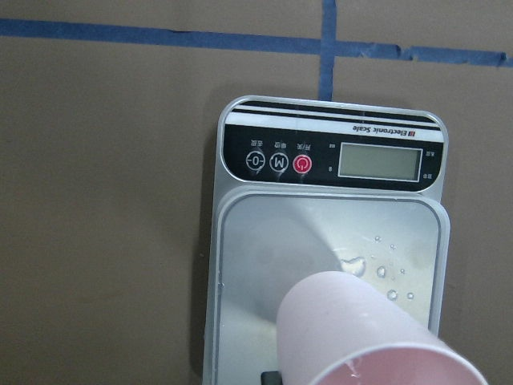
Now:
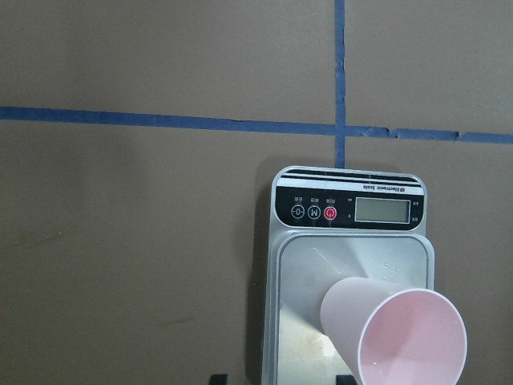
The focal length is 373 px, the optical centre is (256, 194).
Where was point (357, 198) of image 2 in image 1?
[342, 144]
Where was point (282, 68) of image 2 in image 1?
out of view
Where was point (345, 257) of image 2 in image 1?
[318, 226]
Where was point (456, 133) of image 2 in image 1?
[502, 55]
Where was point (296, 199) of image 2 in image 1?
[253, 143]
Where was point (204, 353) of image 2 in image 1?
[136, 337]
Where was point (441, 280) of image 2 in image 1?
[462, 260]
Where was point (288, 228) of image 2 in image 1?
[240, 182]
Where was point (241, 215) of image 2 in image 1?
[183, 164]
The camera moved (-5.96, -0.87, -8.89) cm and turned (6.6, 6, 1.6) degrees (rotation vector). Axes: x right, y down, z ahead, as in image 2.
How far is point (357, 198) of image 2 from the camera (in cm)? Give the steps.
Same point in image 1: (342, 144)
Lens distortion: small
Without the rotation = (342, 144) rotated by (-6.6, -6, -1.6) degrees = (300, 186)
Shift in x = 300 - 357 = -57 px
Pixels from centre = 300 - 256 = 44 px
Depth = (focal length * move right - pixels from centre * move ahead) / shift = (373 * (-5.96) - 44 * (-8.89)) / (-57) = (-2223.08 - (-391.16)) / (-57) = -1831.92 / (-57) = 32.1 cm
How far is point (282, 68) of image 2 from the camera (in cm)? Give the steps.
Same point in image 1: out of view, so can't triangulate
Estimated depth ≈ 33.2 cm
